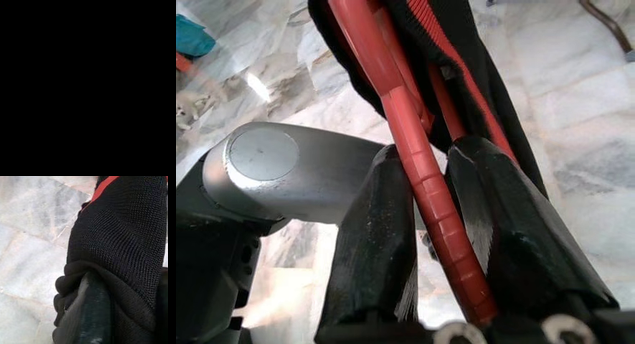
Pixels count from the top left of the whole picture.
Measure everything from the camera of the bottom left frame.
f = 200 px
Measured from the camera, the black garment at pixel (122,259) is 7 centimeters away.
Of the point at (91,220) and the point at (129,260), nearest the camera position is the point at (129,260).
From the point at (91,220) to the black garment at pixel (122,259) it is 3 centimeters.
The actual distance between the point at (41,279) and the point at (20,335) is close to 22 centimeters.
Seen from the camera, the point at (29,295) lies at a depth of 82 centimeters.
Comparing the point at (128,340) and the point at (41,279), the more distant object is the point at (41,279).
